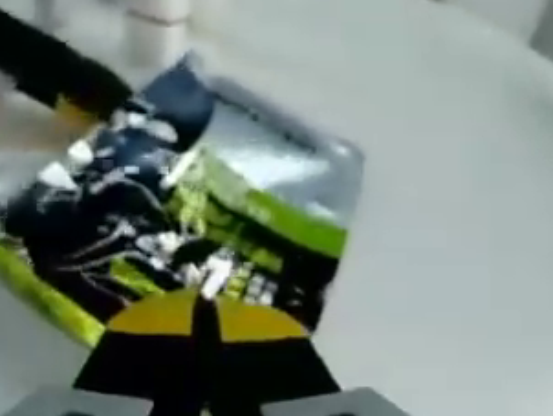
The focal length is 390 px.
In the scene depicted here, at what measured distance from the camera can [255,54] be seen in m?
0.303

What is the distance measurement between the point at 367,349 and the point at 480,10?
106.75 inches

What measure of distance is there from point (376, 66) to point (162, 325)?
33.4 cm

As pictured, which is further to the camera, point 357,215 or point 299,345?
point 357,215

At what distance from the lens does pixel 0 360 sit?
9.4 cm

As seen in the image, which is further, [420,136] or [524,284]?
[420,136]

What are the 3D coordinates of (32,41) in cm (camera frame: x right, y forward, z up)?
(-11.1, 14.0, 7.3)

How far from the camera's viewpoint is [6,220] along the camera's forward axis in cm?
12.6

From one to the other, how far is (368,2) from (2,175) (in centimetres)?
63.5

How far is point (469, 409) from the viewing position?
0.423 feet

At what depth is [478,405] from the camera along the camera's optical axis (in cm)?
13.1

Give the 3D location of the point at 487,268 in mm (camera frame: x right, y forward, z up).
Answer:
(116, 190, -38)

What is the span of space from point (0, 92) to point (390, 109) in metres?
0.270

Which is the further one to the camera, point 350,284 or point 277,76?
point 277,76

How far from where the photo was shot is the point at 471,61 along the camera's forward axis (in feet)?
1.631

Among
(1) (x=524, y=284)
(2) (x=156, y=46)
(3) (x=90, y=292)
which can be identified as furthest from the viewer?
(2) (x=156, y=46)

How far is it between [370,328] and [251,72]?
0.672ft

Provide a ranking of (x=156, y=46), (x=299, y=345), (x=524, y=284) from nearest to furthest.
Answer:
(x=299, y=345) → (x=524, y=284) → (x=156, y=46)

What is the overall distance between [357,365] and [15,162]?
6.70 inches

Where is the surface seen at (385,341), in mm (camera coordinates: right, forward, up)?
(44, 145, -54)

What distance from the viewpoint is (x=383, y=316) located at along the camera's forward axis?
0.504 feet

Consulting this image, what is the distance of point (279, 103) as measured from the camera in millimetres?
252

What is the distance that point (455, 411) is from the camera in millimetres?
128
